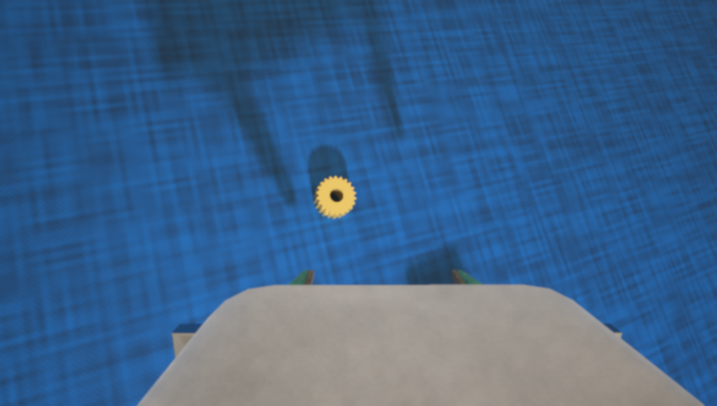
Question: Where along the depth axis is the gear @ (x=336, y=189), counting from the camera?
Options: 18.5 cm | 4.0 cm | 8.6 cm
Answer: 18.5 cm

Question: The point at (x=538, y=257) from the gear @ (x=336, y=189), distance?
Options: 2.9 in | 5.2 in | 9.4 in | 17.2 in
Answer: 5.2 in

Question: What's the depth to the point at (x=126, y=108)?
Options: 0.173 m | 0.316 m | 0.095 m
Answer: 0.173 m

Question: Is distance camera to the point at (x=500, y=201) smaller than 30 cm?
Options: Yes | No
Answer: Yes

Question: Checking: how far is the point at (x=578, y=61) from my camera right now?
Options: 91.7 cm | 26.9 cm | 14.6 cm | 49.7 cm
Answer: 26.9 cm

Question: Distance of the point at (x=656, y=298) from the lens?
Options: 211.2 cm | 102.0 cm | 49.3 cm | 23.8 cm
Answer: 23.8 cm

